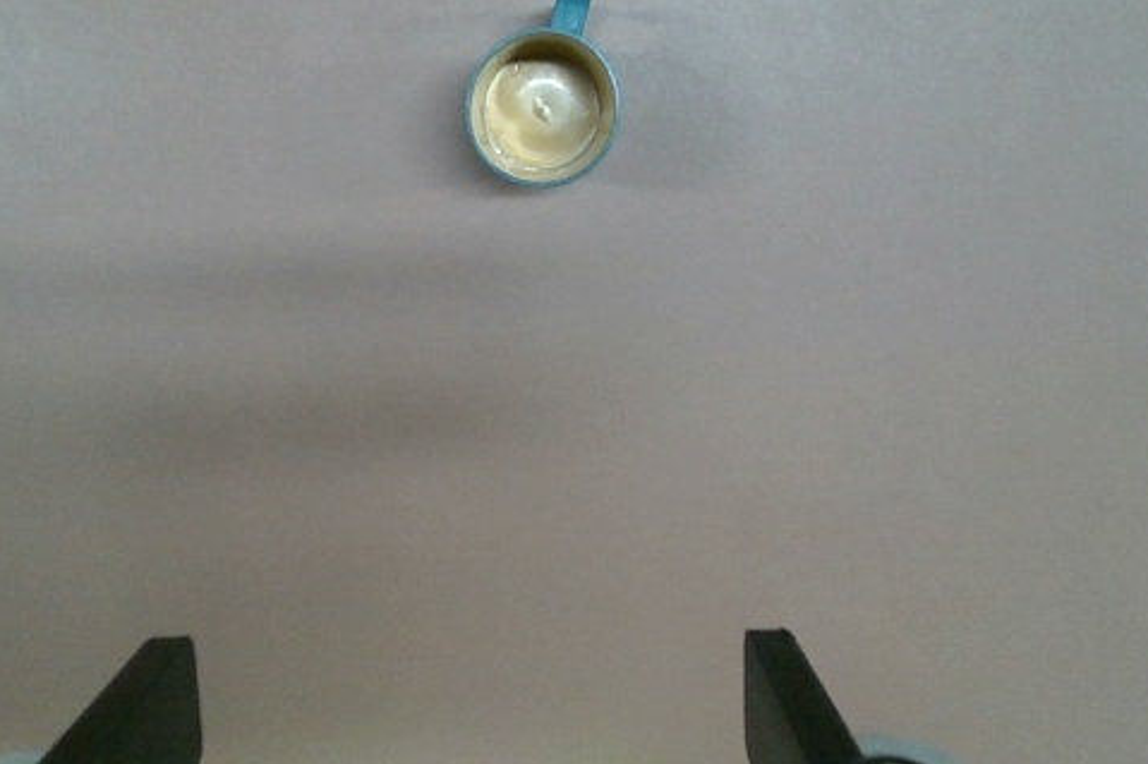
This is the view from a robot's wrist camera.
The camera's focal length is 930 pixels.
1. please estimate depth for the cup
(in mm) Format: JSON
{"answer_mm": 572}
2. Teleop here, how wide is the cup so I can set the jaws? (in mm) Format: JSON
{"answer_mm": 90}
